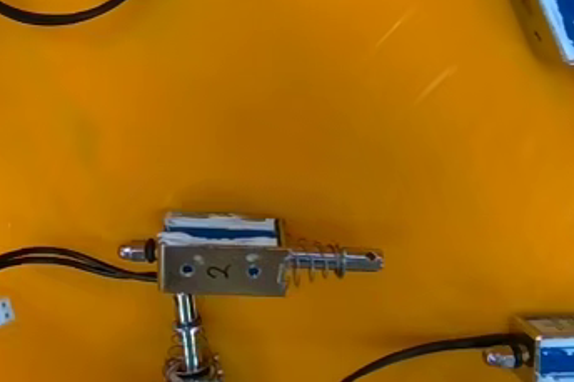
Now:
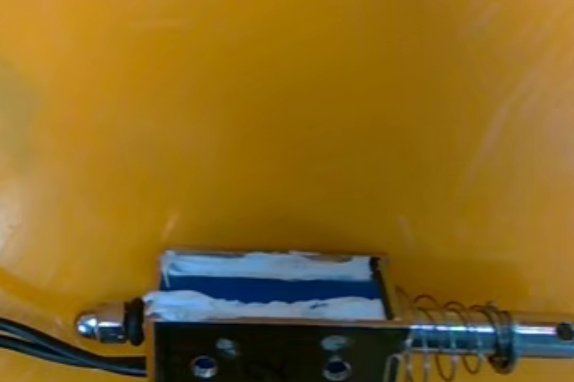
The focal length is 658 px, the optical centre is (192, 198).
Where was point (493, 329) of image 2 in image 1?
[334, 255]
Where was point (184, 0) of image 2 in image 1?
[180, 85]
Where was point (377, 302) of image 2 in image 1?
[275, 239]
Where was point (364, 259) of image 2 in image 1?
[272, 220]
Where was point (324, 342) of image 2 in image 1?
[247, 257]
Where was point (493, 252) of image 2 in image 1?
[339, 218]
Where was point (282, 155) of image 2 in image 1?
[229, 164]
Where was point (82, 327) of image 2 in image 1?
[122, 253]
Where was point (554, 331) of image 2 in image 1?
[365, 256]
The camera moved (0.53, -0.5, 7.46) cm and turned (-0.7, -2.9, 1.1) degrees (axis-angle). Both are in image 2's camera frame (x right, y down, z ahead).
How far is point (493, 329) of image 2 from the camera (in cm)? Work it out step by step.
In image 1: (334, 255)
Lens distortion: small
Without the rotation = (334, 255) rotated by (0.7, 2.9, -1.1) degrees = (370, 244)
Disparity in x = 370 - 493 = -123 px
Pixels from centre = 370 - 192 = 178 px
Depth = (focal length * move right - pixels from centre * move ahead) / disparity = (658 * 0.53 - 178 * 7.46) / (-123) = (348.74 - 1327.88) / (-123) = -979.14 / (-123) = 8.0 cm
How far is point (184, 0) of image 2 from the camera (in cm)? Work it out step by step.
In image 1: (180, 85)
Lens distortion: small
Without the rotation = (180, 85) rotated by (0.7, 2.9, -1.1) degrees = (211, 77)
Disparity in y = 77 - 0 = 77 px
Pixels from centre = 77 - 198 = -121 px
Depth = (focal length * move down - pixels from centre * move ahead) / disparity = (658 * (-0.5) - (-121) * 7.46) / 77 = (-329 - (-902.66)) / 77 = 573.66 / 77 = 7.5 cm
